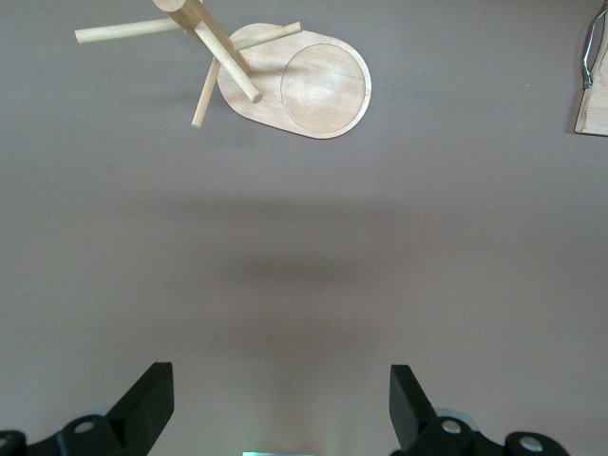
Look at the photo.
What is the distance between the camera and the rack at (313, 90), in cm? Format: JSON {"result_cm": 50.6}
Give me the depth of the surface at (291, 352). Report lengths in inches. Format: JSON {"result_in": 24.7}
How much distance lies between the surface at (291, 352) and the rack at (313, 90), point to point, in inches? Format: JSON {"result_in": 16.6}
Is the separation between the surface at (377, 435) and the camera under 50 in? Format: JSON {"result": true}
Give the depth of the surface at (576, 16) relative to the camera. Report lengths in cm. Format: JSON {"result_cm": 49.8}
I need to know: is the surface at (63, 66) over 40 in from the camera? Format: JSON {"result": false}
